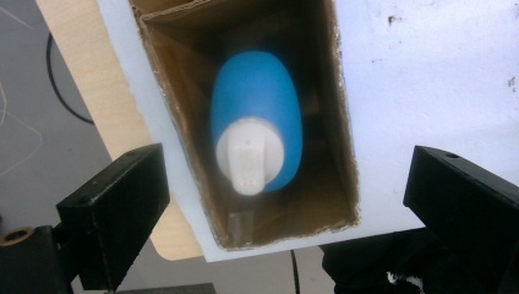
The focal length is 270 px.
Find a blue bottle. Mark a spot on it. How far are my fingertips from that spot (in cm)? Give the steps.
Where the fingertips would meet: pixel (282, 164), depth ≈ 11.4 cm
Blue bottle: pixel (269, 104), depth ≈ 14.0 cm
Forward = object depth - fingertip depth = 14.0 - 11.4 = 2.6 cm
Right of the fingertips ≈ -0.4 cm
Down from the fingertips ≈ -3.0 cm
Distance = sqrt(forward^2 + right^2 + down^2) = sqrt(2.6^2 + (-0.4)^2 + (-3.0)^2) = 4.0 cm
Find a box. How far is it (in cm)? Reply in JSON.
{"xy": [343, 123], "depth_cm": 15.0}
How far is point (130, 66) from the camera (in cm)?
32.3
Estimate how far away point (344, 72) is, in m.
0.290
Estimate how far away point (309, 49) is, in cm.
28.0
